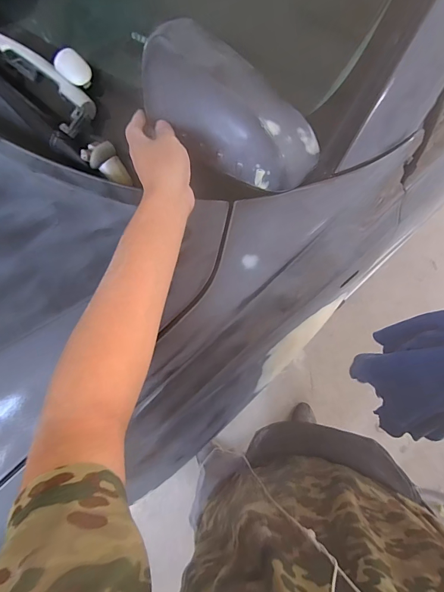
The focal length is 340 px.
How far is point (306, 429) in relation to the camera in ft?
1.860

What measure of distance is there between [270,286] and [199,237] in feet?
0.370

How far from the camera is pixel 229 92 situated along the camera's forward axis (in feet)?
1.251

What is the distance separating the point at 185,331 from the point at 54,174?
0.904 feet

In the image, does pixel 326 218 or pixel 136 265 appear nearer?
pixel 136 265

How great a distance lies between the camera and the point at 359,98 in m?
0.423

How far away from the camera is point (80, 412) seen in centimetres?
27.8

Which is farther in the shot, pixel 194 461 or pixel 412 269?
pixel 412 269

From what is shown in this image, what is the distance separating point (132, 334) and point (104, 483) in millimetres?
127

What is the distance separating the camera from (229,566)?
282 millimetres

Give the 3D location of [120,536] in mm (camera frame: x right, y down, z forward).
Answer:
(-64, 152, 215)

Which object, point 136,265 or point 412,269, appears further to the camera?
point 412,269

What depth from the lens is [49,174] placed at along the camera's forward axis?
454 mm

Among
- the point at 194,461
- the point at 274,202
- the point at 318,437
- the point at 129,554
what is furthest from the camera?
the point at 194,461

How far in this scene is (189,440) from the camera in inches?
22.67

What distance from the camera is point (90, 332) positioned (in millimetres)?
304

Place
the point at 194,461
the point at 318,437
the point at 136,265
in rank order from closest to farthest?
the point at 136,265 < the point at 318,437 < the point at 194,461

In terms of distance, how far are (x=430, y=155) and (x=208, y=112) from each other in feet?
1.265

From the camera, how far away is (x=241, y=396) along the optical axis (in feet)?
1.973

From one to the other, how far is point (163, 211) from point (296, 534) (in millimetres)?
328

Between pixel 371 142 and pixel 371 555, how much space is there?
1.402 feet

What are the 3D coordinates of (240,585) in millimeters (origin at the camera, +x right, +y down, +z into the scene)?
(13, 207, 243)

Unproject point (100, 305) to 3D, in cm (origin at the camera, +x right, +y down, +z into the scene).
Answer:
(-11.3, 0.9, 31.4)
